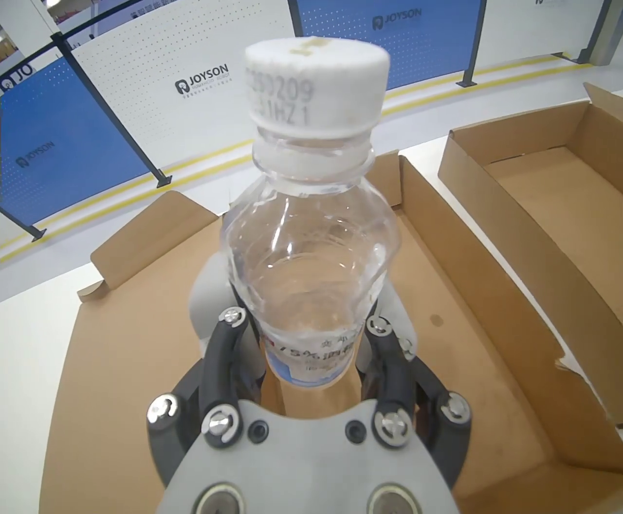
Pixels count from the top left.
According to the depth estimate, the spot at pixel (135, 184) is 213.1 centimeters from the camera.
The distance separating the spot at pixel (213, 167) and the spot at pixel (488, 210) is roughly 222.2 centimeters.
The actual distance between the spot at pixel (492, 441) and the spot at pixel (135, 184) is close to 279.4 centimeters.
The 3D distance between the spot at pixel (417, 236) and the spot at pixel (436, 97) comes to 237.9 centimeters.
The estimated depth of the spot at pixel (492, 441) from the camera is 16.5 centimeters.
